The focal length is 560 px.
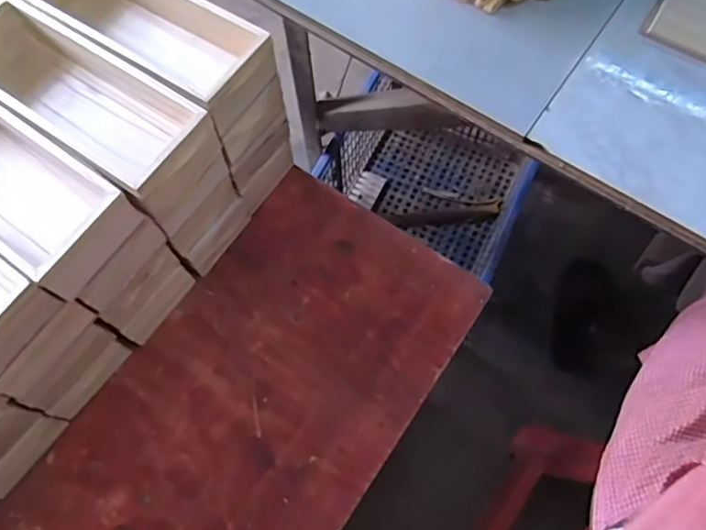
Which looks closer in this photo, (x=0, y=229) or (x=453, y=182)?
(x=0, y=229)

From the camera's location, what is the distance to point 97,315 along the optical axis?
1.890 ft

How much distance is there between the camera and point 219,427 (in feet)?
2.162

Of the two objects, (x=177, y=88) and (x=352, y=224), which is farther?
(x=352, y=224)

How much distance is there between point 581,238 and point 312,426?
0.798 meters

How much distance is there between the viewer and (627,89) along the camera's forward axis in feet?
1.747

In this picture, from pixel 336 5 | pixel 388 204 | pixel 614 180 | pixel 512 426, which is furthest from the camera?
pixel 388 204

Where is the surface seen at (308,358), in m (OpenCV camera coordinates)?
(-0.054, 0.111, 0.685)

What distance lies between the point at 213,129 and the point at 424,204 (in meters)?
0.748

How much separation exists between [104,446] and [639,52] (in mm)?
707

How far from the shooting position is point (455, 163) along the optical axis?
128.7 cm

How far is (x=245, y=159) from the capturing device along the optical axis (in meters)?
0.671

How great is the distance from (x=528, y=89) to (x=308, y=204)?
329 mm

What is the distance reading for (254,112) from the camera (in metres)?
0.610

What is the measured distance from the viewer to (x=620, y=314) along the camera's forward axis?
1.149 meters

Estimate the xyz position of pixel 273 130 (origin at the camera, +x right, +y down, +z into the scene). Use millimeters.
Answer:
(-98, -166, 680)

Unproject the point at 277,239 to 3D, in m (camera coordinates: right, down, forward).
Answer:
(-0.100, -0.035, 0.741)

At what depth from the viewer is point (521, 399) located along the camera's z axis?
1084 mm

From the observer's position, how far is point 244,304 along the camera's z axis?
0.712 metres

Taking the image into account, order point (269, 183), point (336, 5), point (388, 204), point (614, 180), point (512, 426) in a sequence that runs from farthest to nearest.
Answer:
1. point (388, 204)
2. point (512, 426)
3. point (269, 183)
4. point (336, 5)
5. point (614, 180)

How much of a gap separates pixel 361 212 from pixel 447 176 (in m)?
0.575

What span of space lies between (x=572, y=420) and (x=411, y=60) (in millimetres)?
789

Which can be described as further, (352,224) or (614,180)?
(352,224)
